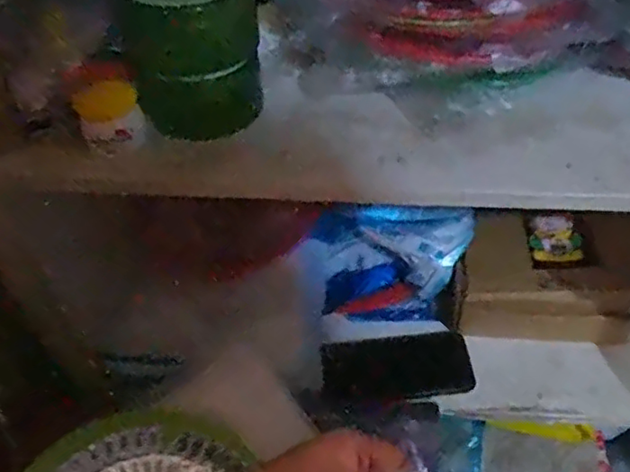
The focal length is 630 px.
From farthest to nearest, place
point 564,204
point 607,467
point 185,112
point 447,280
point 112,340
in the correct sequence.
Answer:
1. point 607,467
2. point 447,280
3. point 112,340
4. point 185,112
5. point 564,204

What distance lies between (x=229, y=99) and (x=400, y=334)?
1.185ft

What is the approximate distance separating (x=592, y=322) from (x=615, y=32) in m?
0.319

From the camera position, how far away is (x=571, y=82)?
54.5 centimetres

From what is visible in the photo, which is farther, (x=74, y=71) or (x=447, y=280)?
(x=447, y=280)

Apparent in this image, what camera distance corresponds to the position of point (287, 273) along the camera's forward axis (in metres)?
0.722

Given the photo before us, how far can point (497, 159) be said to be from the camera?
47.6 centimetres

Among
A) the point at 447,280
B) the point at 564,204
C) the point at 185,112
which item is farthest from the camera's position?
the point at 447,280

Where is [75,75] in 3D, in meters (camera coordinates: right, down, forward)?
(-0.171, -0.115, 0.475)

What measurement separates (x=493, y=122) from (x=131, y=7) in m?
0.291

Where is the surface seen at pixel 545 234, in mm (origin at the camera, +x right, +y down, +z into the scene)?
(270, -2, 714)

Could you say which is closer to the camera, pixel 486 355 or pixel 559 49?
pixel 559 49

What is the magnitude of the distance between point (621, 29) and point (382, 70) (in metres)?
0.185

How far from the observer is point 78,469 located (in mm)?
505

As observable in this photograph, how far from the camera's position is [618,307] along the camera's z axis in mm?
647

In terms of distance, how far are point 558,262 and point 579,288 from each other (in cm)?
4.1

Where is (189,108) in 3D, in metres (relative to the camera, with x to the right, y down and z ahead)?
(-0.095, -0.097, 0.500)

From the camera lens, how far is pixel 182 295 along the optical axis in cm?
66.2

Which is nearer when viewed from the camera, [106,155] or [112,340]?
[106,155]

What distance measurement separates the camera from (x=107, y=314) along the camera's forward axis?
0.639 m

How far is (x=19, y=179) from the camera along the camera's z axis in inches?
19.34

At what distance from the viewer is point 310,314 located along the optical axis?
2.356 feet

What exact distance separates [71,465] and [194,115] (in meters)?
0.293
